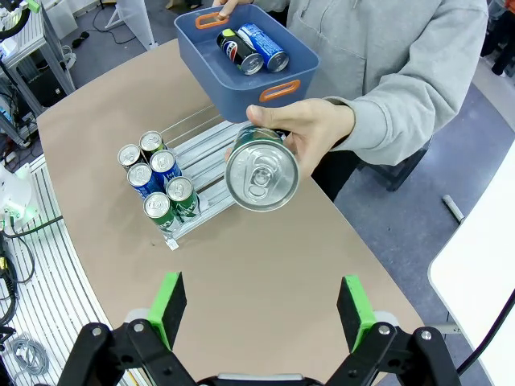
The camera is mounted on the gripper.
From the image, the width of the green can at (181, 192) is estimated at five centimetres.
Looking at the blue bin and the black can at (247, 59), what sits nearer the lens is the blue bin.
The vector from the blue bin at (233, 90) to the black can at (247, 59) has a length of fourteen centimetres.
The green can at (181, 192) sits fifty-three centimetres from the camera.
